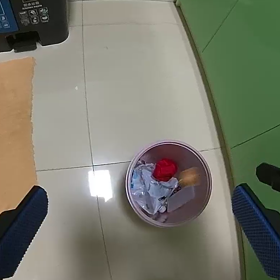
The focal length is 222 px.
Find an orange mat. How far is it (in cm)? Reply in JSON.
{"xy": [1, 141], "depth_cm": 65.0}
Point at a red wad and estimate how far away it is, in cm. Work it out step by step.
Location: (165, 168)
Edges: (162, 181), (169, 158)
Span in the image = √((169 − 162)² + (181 − 158)²) = 24 px
True span ≈ 6.8 cm
Distance from the camera = focal length × true span / span in the image = 222 × 6.8 / 24 = 62.9 cm
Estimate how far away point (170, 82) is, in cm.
83.8
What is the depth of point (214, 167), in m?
0.753
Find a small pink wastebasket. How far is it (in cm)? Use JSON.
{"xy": [201, 204], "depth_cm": 51.1}
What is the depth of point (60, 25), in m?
0.734
